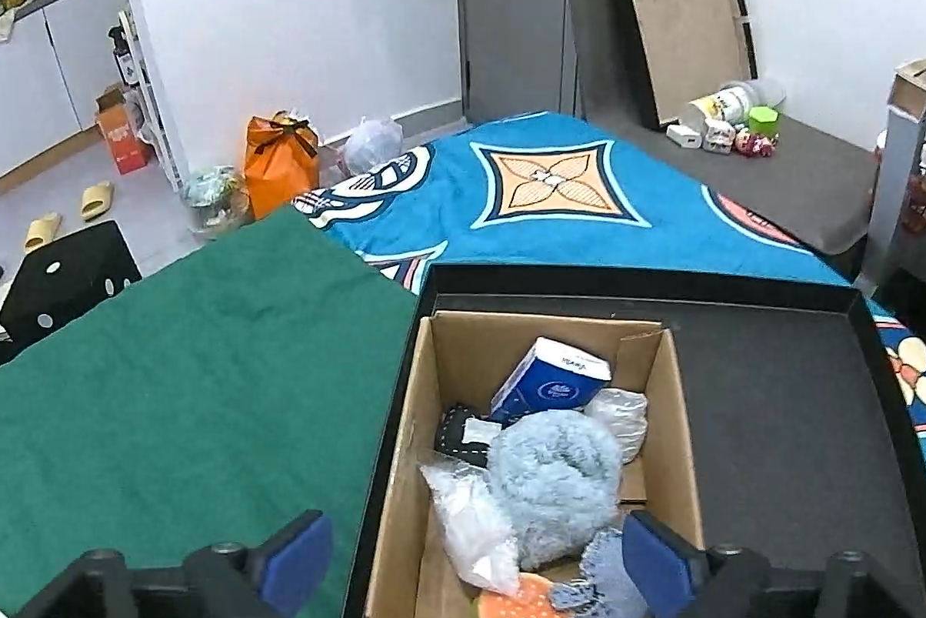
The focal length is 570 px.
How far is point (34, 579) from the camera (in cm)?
34.0
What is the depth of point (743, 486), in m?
0.374
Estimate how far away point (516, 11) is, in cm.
133.7
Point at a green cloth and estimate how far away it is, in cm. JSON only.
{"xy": [139, 408], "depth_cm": 45.2}
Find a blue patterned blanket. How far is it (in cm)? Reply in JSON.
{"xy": [564, 185], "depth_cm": 63.3}
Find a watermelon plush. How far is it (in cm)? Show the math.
Location: (513, 611)
Endpoints: (475, 604), (553, 607)
Apparent size = √((553 - 475)² + (607 - 604)²) = 78 px
Physical size ≈ 4.2 cm
Distance from the camera = focal length × physical size / apparent size = 570 × 4.2 / 78 = 30.7 cm
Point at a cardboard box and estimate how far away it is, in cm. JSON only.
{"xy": [677, 423], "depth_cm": 30.2}
